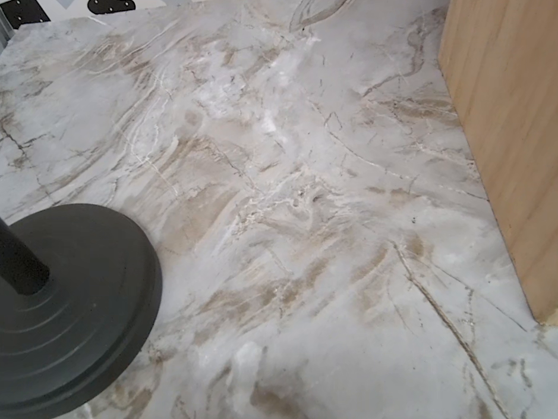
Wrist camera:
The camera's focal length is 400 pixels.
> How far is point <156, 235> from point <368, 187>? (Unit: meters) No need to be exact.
Estimated: 0.13 meters.
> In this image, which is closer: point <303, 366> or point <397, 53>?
It's point <303, 366>.
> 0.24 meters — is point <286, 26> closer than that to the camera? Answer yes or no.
No
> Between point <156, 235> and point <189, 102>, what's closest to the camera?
Point <156, 235>.
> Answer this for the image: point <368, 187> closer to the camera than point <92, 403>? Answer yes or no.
No
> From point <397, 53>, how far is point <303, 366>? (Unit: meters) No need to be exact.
Close to 0.24 meters.
